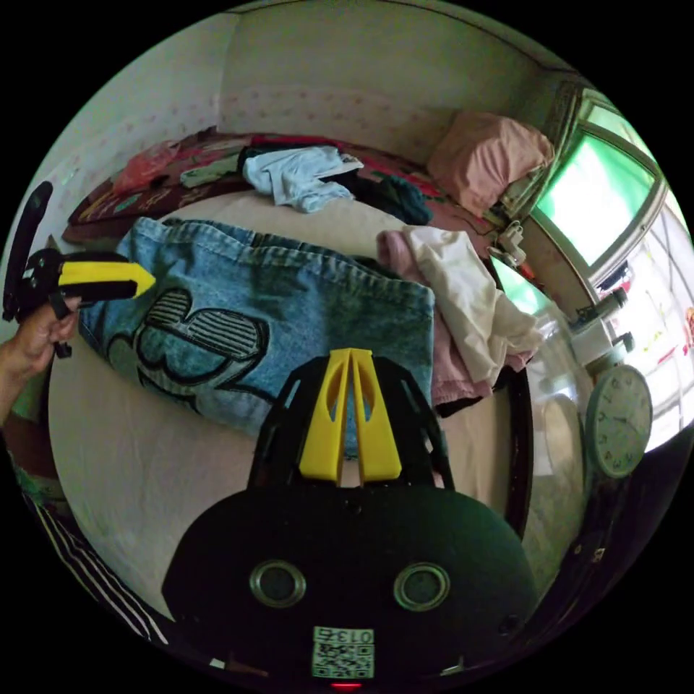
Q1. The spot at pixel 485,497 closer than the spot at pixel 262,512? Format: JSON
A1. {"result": false}

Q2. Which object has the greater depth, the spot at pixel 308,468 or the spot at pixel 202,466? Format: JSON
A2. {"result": "spot at pixel 202,466"}

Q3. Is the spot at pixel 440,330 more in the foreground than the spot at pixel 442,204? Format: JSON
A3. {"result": true}

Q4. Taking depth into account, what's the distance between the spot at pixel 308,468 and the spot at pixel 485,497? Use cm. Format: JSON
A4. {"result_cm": 38.2}

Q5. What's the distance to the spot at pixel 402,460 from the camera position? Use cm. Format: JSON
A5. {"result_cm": 6.2}

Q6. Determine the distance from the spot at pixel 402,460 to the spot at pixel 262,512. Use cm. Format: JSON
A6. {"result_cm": 4.7}

